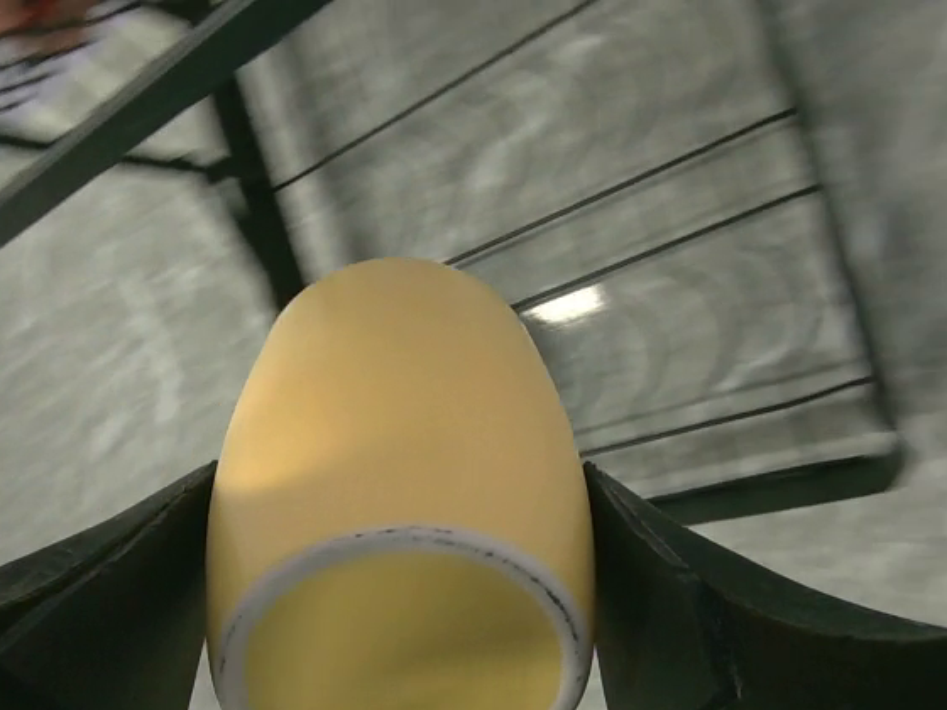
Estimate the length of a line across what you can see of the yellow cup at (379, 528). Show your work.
Actual size ≈ 6.5 cm
Opposite edges: (210, 528), (591, 528)
Apparent size = 591 - 210 = 381 px
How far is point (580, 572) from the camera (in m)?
0.104
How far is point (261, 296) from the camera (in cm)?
48.3
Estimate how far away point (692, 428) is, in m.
0.358
